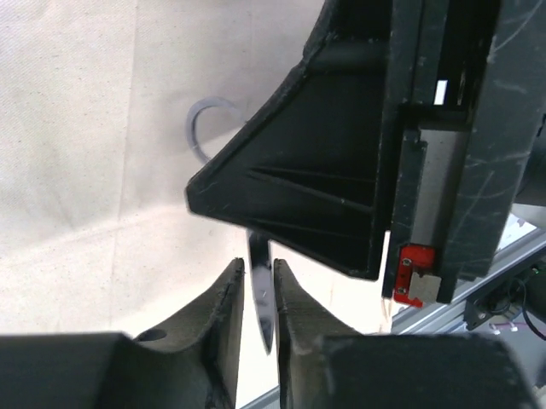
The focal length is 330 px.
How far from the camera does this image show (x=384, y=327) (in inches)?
13.75

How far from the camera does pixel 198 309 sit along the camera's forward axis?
88 mm

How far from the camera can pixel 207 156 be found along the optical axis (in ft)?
0.59

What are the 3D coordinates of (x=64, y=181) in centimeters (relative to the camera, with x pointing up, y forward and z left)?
(1.2, 15.6, 10.1)

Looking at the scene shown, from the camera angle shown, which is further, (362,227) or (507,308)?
(507,308)

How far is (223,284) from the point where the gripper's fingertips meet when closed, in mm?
41

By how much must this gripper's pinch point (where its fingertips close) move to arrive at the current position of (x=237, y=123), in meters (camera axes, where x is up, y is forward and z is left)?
(0.070, 0.031, 0.014)

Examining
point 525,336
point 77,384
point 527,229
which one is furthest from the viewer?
point 525,336

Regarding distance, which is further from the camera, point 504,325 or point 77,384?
point 504,325

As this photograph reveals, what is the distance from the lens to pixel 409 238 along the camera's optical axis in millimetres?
80

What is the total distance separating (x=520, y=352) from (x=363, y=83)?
728mm

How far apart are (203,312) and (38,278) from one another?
0.14 m

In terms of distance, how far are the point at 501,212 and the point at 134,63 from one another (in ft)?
0.49

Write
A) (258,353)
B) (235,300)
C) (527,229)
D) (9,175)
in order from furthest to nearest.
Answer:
(527,229) > (258,353) > (9,175) > (235,300)

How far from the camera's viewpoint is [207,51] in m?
0.16

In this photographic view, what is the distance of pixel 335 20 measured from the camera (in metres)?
0.08

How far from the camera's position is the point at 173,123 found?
165 millimetres

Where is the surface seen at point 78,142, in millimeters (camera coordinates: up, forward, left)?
(30, 151, 92)

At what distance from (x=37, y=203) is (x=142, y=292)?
0.258 feet

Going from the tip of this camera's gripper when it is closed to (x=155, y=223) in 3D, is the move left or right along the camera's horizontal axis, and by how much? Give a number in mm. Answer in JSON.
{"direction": "left", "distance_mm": 61}

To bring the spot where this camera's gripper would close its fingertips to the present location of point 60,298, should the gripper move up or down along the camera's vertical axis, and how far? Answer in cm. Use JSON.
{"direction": "down", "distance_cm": 2.6}

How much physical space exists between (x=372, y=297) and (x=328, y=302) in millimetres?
55

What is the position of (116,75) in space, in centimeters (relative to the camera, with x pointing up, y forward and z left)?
(5.8, 14.5, 7.1)

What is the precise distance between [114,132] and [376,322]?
0.30 m

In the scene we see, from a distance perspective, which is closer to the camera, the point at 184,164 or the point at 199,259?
the point at 184,164

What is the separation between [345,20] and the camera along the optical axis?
0.269ft

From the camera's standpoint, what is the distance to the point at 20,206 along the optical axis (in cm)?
15.3
